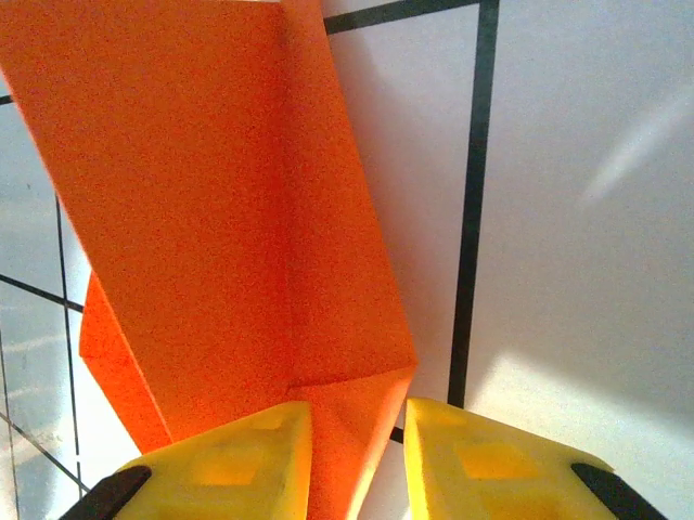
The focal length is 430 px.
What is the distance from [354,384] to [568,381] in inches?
1.83

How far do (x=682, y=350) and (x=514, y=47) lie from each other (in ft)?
0.204

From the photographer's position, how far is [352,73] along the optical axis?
0.102 meters

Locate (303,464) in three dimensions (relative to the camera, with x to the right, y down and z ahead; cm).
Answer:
(-0.9, 3.9, 8.4)

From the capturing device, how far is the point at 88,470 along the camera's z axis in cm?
22.0

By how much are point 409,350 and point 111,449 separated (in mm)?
178

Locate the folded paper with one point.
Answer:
(216, 217)

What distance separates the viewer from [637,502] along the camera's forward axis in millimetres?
55

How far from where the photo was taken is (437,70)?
3.56 inches

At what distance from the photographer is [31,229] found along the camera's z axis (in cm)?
22.4

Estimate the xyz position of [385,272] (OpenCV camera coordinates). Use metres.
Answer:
(0.009, 0.002, 0.099)

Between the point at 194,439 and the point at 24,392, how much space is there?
259 millimetres

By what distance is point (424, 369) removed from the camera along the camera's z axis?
101 mm

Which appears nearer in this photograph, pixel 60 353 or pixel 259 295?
pixel 259 295

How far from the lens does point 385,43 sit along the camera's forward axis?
0.316 ft

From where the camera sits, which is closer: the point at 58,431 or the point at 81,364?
the point at 81,364

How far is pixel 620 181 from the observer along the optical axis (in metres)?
0.074

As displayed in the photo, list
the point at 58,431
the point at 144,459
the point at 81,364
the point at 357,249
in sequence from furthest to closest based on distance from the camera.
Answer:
the point at 58,431, the point at 81,364, the point at 357,249, the point at 144,459
